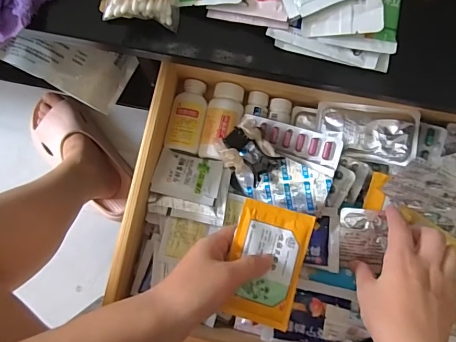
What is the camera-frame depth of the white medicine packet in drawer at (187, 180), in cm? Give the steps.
Opposite edges: (154, 169), (220, 185)
Actual size across the view: about 7.9 cm
Size in the image = sqrt((220 - 154)^2 + (185 - 169)^2) = 68 px
Focal length: about 390 px
Depth = focal length * actual size / size in the image = 390 * 7.9 / 68 = 45.3 cm
